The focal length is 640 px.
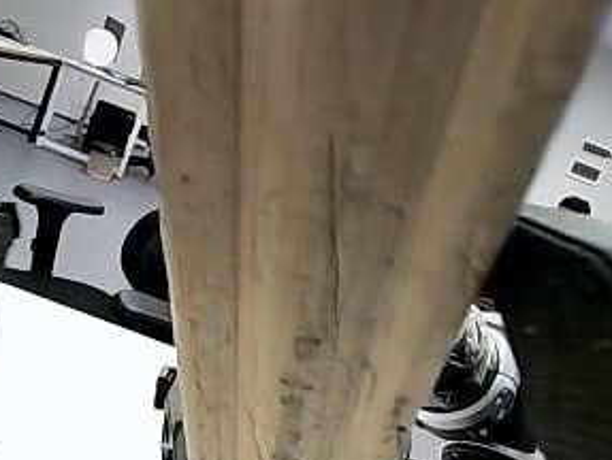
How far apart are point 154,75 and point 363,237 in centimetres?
2.8

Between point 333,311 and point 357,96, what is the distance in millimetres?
31

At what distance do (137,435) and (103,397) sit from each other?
5.1cm

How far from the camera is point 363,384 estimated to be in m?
0.090

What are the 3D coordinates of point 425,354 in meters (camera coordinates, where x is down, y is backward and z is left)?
(0.015, -0.086, -0.015)

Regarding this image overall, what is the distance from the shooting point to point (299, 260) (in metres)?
0.073

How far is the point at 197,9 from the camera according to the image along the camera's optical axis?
0.053 metres

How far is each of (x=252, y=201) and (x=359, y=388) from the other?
0.036 m

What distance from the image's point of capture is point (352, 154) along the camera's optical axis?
0.205ft

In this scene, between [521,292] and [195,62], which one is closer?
[195,62]

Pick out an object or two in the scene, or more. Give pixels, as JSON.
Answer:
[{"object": "leg", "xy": [314, 47]}]

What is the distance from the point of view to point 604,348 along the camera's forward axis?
0.070m

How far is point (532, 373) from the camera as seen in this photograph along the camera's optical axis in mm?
83

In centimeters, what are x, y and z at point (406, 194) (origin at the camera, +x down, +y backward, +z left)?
(-0.4, -6.6, -1.0)

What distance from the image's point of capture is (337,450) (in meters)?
0.104

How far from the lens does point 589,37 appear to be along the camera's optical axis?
0.053 metres
